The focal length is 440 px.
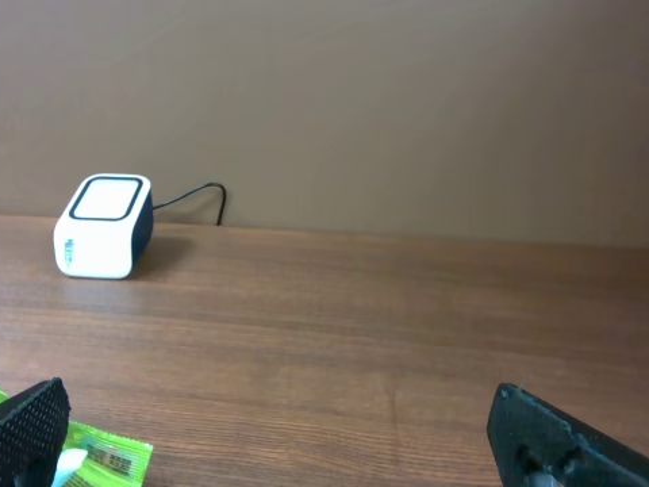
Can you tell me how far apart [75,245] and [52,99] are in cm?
23.8

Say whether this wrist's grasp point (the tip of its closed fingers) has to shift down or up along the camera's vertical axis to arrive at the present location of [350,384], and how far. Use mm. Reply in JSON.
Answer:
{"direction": "down", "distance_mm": 80}

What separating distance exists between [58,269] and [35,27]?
0.311m

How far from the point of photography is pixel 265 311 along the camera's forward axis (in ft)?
1.451

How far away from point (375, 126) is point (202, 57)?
236 mm

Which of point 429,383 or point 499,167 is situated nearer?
point 429,383

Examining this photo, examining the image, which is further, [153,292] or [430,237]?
[430,237]

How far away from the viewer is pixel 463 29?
1.737 feet

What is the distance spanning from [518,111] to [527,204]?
129 mm

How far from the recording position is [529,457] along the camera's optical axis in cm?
8.5

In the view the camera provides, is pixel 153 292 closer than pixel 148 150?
Yes

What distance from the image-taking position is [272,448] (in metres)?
0.299

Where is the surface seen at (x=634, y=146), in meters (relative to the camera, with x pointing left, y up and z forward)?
(-0.389, 0.122, 0.592)

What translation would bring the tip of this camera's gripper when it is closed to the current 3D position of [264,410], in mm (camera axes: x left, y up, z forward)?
(36, -91, 234)

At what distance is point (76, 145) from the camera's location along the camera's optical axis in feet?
1.899

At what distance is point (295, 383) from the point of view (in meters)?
0.356

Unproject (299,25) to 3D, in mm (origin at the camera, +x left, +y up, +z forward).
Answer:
(31, 262, 523)

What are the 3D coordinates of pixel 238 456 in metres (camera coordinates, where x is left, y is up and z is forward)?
(0.058, -0.143, 0.290)

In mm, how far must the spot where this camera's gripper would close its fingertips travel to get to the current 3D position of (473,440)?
276

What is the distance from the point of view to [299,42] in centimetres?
53.1

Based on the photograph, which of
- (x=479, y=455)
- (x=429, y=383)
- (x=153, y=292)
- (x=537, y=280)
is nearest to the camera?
(x=479, y=455)

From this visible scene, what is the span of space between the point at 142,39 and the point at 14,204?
0.324 m

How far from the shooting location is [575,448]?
0.238 ft

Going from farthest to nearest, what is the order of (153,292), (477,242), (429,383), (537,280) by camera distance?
(477,242) > (537,280) > (153,292) > (429,383)

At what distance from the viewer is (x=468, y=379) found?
380 millimetres

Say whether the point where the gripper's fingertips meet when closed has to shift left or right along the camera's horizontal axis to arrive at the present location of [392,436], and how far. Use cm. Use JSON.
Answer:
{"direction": "right", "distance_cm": 5.8}

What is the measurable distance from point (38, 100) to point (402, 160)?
497 mm
